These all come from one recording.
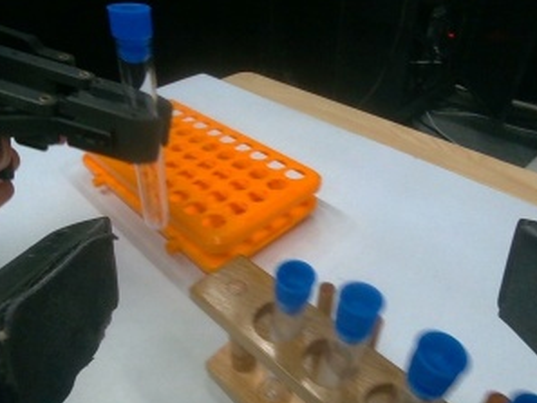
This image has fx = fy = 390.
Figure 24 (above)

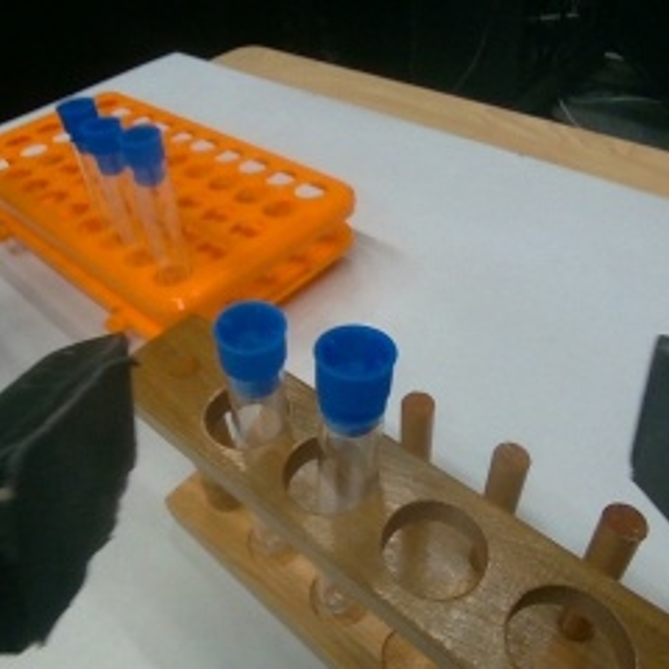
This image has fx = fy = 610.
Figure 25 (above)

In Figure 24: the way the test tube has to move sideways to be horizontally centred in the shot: right.
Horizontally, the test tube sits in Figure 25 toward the left.
